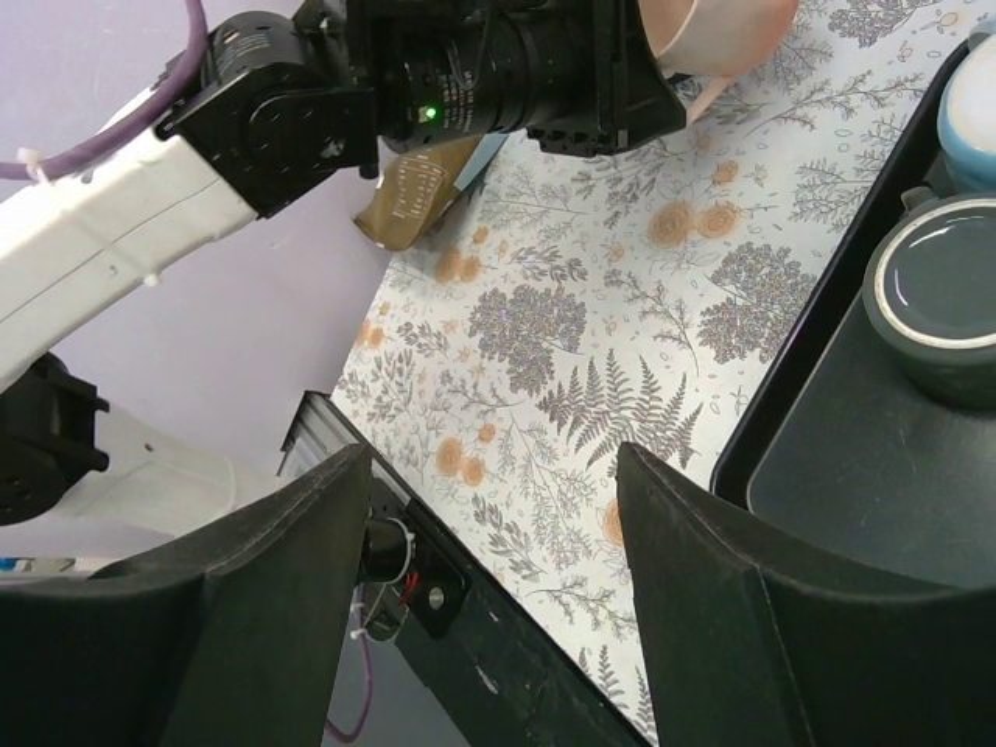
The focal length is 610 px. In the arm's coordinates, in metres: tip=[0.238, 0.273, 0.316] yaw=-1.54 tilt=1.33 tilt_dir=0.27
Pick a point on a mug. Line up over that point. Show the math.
Mug: pixel (967, 120)
Where the gripper would land: (860, 543)
Gap right in the picture ≈ 0.103 m
Gap up in the picture ≈ 0.177 m
Picture right, in the arm's axes = (cos(yaw), sin(yaw)) = (cos(-1.54), sin(-1.54)) = (0.031, -1.000)
Picture up, in the arm's axes = (-sin(yaw), cos(yaw)) = (1.000, 0.031)
Move = gap right · picture right + gap up · picture up = 0.103 · (0.031, -1.000) + 0.177 · (1.000, 0.031) = (0.180, -0.098) m
Target = tip + move = (0.238, 0.273) + (0.180, -0.098) = (0.418, 0.175) m
Distance to move = √(0.180² + (-0.098)²) = 0.205 m
Already lined up (within 0.02 m)? 0.205 ≥ 0.02, so no
